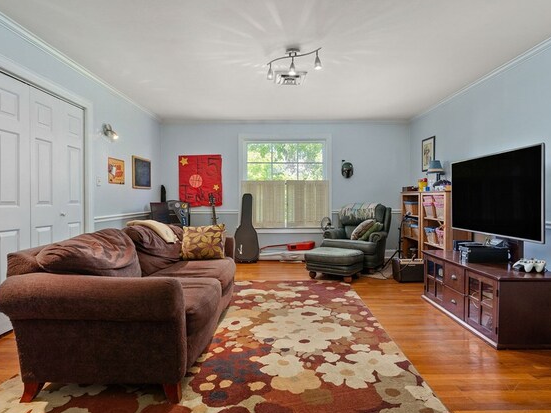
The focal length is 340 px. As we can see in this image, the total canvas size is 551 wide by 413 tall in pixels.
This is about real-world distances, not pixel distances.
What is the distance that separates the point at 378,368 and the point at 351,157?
4.23 m

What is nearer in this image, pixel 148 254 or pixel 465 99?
pixel 148 254

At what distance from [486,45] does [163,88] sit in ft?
11.2

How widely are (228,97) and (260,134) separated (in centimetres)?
147

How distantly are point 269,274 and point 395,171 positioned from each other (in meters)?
2.90

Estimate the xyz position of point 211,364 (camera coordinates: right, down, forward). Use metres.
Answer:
(-0.41, 1.00, 2.14)

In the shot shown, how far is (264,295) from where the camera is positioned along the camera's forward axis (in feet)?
11.9

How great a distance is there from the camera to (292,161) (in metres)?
5.92

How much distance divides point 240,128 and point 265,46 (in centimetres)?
297

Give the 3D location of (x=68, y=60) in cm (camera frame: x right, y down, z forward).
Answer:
(-198, -140, 323)

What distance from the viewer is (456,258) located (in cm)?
309

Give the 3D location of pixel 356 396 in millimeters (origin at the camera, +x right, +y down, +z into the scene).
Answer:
(430, 1007, 1786)

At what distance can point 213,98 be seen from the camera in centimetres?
448

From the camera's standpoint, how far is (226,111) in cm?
517

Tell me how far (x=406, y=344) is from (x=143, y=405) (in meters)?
1.79

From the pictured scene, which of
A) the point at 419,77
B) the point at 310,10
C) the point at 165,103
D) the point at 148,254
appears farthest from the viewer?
the point at 165,103

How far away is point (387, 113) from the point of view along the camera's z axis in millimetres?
5321

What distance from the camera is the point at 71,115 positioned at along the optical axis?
3.38 meters

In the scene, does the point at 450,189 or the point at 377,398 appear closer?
the point at 377,398

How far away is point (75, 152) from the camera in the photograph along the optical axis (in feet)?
11.3

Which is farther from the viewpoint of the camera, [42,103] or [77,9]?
[42,103]

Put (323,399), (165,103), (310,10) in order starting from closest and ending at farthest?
(323,399), (310,10), (165,103)

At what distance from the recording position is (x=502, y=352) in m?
2.34
